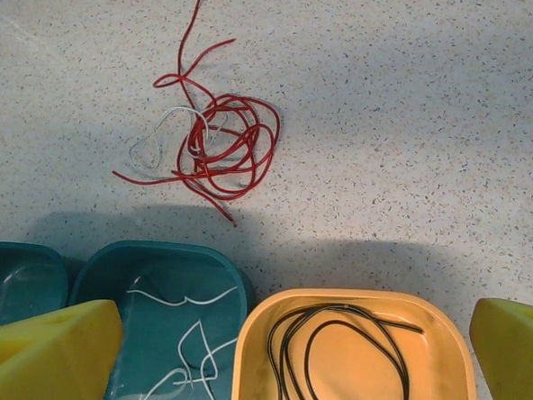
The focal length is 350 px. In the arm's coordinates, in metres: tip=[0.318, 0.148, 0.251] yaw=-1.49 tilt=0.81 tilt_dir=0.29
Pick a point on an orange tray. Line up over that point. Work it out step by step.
Orange tray: pixel (348, 368)
Where the gripper would land: (351, 309)
Error right in the image ~ -0.005 m
Error up in the image ~ -0.048 m
Image right, in the arm's axes = (cos(yaw), sin(yaw)) = (cos(-1.49), sin(-1.49)) = (0.081, -0.997)
Image up, in the arm's axes = (-sin(yaw), cos(yaw)) = (0.997, 0.081)
Move = error right * image right + error up * image up = -0.005 * (0.081, -0.997) + (-0.048) * (0.997, 0.081) = (-0.048, 0.001) m
Target = tip + move = (0.318, 0.148) + (-0.048, 0.001) = (0.270, 0.149) m
Length of the move = sqrt((-0.048)**2 + 0.001**2) = 0.048 m
Lined up before the move (within 0.02 m)? 0.048 >= 0.02, so no
